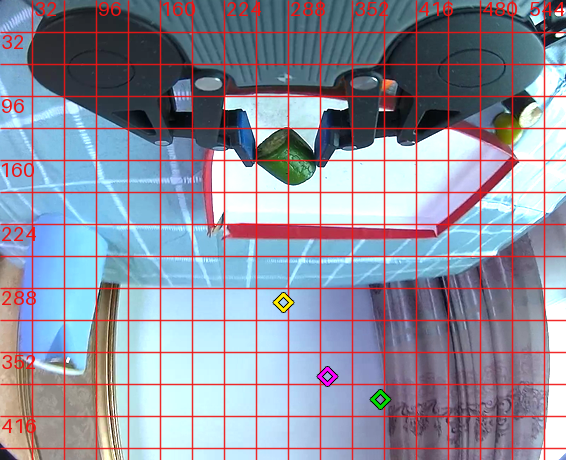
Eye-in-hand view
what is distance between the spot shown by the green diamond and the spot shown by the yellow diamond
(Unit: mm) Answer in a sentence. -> As the crow flies, the spot shown by the green diamond to the spot shown by the yellow diamond is 734 mm.
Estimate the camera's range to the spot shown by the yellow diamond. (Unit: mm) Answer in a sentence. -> Measured from the camera, the spot shown by the yellow diamond is 1145 mm away.
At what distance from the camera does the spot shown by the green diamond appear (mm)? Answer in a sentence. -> Along the camera's viewing axis, the spot shown by the green diamond is 1071 mm out.
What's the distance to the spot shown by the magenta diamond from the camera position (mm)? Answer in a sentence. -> From where the picture was taken, the spot shown by the magenta diamond is about 1049 mm away.
